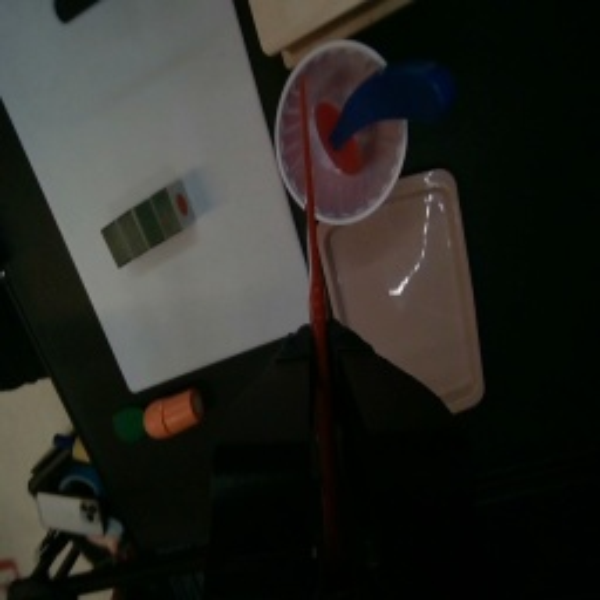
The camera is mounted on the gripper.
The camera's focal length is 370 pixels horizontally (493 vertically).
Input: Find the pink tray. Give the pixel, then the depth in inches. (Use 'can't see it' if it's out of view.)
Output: [418, 270], 17 inches
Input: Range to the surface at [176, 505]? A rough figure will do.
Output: 20 inches
